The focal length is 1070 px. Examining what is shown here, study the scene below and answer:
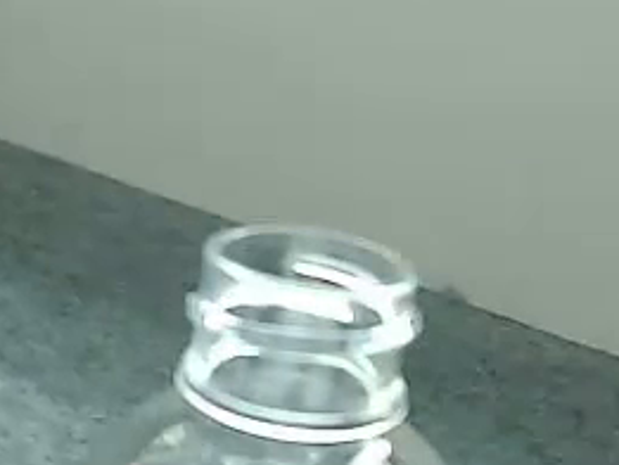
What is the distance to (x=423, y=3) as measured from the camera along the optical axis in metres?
0.421

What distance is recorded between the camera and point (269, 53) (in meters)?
0.443

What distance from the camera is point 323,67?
440 millimetres

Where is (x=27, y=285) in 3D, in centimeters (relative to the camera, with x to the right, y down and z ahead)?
(-10.2, 1.9, 38.1)

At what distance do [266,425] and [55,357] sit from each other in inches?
10.43

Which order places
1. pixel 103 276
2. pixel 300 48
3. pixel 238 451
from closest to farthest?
pixel 238 451 → pixel 103 276 → pixel 300 48

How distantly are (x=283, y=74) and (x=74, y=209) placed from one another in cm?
10.3

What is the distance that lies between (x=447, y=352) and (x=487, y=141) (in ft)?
0.283

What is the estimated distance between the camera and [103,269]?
405 mm

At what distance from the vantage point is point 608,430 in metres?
0.399

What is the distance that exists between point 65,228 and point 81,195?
0.108 ft

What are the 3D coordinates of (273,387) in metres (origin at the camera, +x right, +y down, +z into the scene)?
(-0.003, 0.014, 0.098)

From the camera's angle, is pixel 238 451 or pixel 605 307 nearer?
pixel 238 451

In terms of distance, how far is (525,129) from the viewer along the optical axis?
0.431 m

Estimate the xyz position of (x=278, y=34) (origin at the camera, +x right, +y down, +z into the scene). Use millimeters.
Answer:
(-13, -80, 439)

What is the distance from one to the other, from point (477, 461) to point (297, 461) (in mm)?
276

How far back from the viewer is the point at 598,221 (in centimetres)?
43.8

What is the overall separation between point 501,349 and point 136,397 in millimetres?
160

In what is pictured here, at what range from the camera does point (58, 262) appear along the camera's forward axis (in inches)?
15.82

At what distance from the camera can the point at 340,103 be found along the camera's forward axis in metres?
0.444

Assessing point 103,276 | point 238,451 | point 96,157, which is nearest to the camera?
point 238,451

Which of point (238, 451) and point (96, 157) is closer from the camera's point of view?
point (238, 451)
